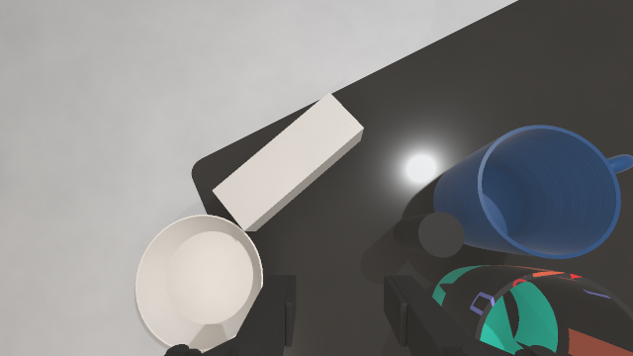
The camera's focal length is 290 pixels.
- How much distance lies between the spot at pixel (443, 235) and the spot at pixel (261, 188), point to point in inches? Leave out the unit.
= 5.5
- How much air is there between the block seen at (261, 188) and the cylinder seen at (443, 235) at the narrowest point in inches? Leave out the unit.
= 3.1
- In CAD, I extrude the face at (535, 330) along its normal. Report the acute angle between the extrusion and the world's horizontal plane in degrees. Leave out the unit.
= 8
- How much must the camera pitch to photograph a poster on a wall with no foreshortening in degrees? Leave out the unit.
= 79
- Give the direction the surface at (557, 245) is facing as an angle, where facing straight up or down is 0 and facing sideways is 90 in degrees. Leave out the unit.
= 90
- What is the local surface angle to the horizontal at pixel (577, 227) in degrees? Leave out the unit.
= 90
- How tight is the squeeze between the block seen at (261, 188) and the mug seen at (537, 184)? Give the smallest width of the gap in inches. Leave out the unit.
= 3.1
